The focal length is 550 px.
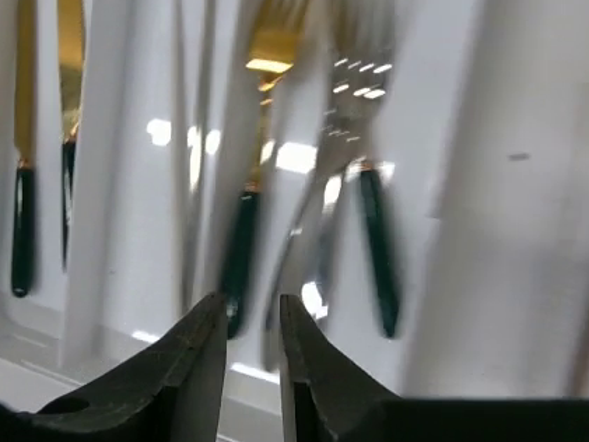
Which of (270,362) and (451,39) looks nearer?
(451,39)

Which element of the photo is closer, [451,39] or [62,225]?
[451,39]

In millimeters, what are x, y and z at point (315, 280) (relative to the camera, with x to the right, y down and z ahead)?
(10, 30, 280)

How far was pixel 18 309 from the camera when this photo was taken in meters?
0.347

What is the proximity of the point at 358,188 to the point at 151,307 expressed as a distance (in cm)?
14.0

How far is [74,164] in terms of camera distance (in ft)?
1.030

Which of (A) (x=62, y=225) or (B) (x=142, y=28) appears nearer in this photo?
(B) (x=142, y=28)

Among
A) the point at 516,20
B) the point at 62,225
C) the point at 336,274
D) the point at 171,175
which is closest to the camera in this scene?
the point at 516,20

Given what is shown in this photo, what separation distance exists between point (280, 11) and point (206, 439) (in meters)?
0.212

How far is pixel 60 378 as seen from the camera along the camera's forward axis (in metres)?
0.299

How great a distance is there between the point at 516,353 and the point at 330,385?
0.205m

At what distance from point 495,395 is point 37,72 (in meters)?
0.309

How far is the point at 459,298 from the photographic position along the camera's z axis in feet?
0.870

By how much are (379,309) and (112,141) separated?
0.566 feet

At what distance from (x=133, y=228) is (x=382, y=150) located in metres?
0.148

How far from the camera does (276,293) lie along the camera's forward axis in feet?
0.942

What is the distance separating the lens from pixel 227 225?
0.281 metres

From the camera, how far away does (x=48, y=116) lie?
32.3 centimetres

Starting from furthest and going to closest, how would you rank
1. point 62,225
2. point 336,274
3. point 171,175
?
point 62,225, point 171,175, point 336,274

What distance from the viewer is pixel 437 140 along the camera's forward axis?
255 mm

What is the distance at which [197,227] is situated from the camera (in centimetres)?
29.8

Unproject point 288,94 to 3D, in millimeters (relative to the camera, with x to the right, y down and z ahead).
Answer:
(-3, -62, 270)

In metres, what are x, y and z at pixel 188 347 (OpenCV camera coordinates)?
(-0.020, 0.023, 0.100)
